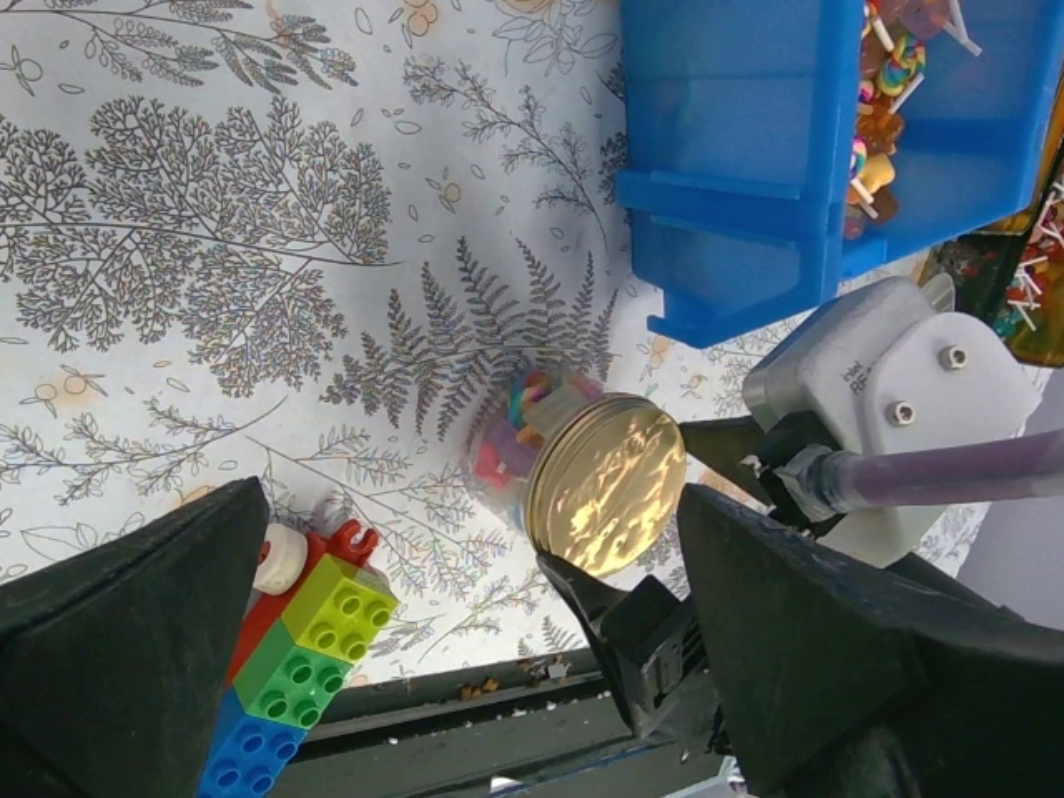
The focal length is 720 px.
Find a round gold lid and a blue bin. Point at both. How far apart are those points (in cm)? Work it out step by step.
Round gold lid: pixel (610, 466), depth ≈ 29.9 cm
Blue bin: pixel (738, 65), depth ≈ 26.1 cm
Gap across the image ≈ 15.6 cm
Depth gap = 29.9 − 26.1 = 3.8 cm
Straight-line distance = √(gap across the image² + depth gap²) = √(15.6² + 3.8²) = 16.1 cm
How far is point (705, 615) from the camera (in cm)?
12.9
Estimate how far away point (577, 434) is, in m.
0.29
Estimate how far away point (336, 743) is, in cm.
36.7
